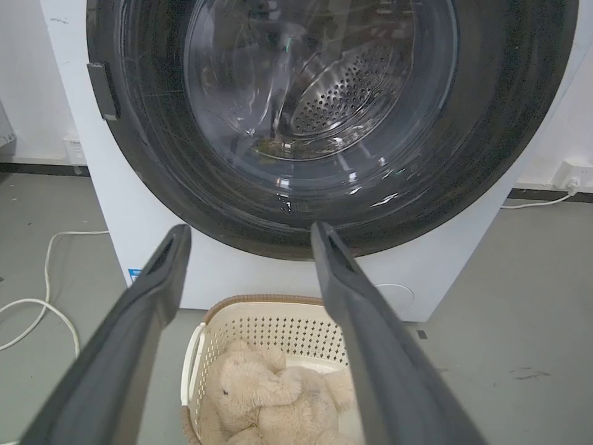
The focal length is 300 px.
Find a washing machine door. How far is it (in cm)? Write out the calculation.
Location: (496, 154)
Opposite edges: (111, 130), (535, 130)
Apparent size = 535 - 111 = 424 px
Physical size ≈ 47.1 cm
Depth = focal length × physical size / apparent size = 300 × 47.1 / 424 = 33.3 cm
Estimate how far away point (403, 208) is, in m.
0.389
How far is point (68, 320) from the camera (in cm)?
62.0
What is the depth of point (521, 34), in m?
0.274
